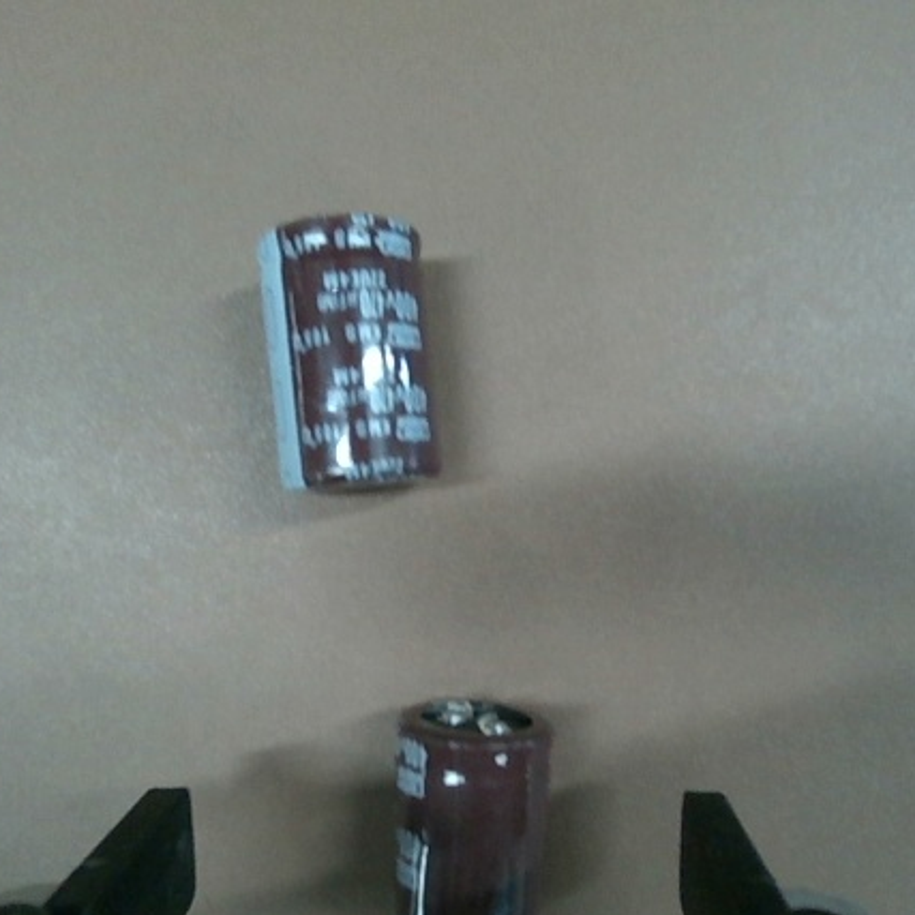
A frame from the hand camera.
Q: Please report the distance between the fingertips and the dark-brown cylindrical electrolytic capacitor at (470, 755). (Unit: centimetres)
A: The gap is 3 cm.
